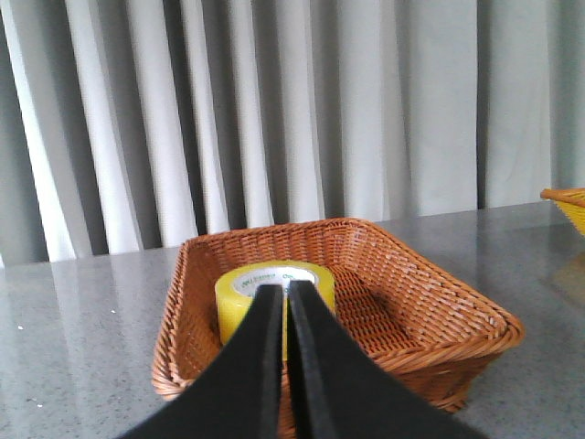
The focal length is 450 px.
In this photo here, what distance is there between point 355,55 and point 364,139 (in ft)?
0.457

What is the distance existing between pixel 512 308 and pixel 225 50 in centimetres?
56.5

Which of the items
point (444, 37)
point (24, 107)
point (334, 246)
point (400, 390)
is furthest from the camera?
point (444, 37)

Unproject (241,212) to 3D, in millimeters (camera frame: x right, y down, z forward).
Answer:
(-91, 20, 804)

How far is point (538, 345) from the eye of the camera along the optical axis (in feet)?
1.332

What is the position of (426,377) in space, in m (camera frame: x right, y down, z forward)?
(0.085, 0.112, 0.290)

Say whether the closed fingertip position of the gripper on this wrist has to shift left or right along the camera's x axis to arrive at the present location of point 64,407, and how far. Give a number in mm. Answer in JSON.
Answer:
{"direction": "left", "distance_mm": 181}

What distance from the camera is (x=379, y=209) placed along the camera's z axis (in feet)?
2.677

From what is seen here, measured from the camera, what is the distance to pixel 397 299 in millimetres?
443

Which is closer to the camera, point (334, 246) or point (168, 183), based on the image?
point (334, 246)

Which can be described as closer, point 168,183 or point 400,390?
point 400,390

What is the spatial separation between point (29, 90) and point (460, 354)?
26.47 inches

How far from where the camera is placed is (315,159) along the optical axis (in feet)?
2.529

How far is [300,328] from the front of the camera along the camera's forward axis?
0.089m

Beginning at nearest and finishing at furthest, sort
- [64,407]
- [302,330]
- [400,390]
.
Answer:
[400,390], [302,330], [64,407]

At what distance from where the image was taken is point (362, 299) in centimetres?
48.9

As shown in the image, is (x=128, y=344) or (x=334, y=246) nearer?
(x=128, y=344)

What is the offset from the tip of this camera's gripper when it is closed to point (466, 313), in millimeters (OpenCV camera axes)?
(132, 52, 228)

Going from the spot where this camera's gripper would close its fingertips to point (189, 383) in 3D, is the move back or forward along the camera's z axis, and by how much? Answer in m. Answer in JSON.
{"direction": "forward", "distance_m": 0.150}

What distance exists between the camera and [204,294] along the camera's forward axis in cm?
47.7

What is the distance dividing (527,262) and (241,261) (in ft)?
1.212

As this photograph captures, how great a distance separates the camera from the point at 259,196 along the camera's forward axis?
0.775 metres

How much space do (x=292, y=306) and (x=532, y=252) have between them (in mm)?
617

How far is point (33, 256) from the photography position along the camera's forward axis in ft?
2.443

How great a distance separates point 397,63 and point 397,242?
0.399 m

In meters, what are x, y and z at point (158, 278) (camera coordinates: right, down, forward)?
(-0.185, 0.106, 0.621)

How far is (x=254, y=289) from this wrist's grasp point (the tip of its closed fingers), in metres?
0.325
